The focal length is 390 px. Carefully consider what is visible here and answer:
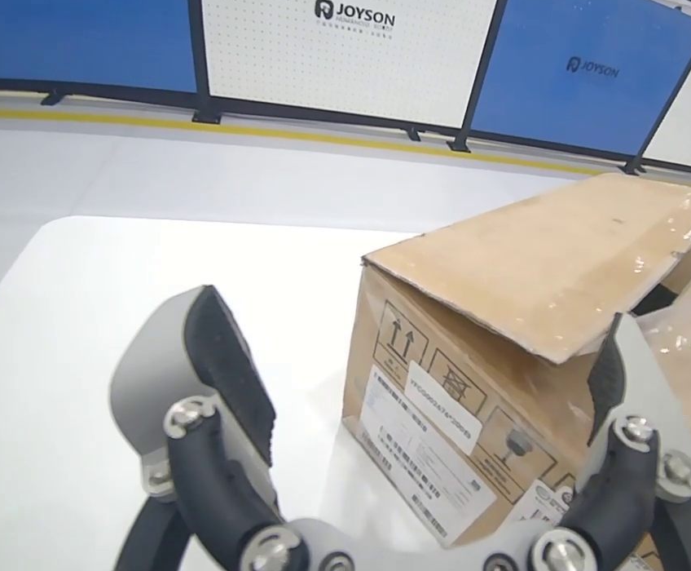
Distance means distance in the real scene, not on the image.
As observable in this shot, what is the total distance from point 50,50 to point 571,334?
2.684m

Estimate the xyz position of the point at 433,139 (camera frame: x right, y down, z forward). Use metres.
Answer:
(0.581, -0.966, 2.538)

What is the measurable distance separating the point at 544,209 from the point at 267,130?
227.1 centimetres

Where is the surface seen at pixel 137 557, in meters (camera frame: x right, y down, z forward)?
(-0.039, 0.050, 0.075)

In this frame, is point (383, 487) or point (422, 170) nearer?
point (383, 487)

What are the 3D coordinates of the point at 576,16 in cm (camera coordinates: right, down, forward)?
(131.0, -156.8, 203.4)

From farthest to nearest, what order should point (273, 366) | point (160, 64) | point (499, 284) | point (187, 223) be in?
1. point (160, 64)
2. point (187, 223)
3. point (273, 366)
4. point (499, 284)

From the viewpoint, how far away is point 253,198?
1781 millimetres

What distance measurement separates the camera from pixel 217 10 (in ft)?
6.509

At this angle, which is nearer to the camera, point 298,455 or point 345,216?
point 298,455

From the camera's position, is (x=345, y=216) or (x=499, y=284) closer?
(x=499, y=284)

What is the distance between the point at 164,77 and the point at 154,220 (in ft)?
6.862

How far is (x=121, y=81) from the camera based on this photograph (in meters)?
2.174

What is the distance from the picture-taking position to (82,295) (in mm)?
392

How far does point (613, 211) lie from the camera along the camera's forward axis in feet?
0.822

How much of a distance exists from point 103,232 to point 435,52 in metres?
2.248

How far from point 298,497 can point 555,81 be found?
9.251 ft

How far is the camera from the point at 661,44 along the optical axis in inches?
83.81

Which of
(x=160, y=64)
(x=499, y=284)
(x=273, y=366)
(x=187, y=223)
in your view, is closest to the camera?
(x=499, y=284)

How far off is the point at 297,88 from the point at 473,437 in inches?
94.95

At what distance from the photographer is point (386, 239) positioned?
503mm

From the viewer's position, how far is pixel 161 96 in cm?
223.6

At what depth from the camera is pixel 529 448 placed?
0.149 metres
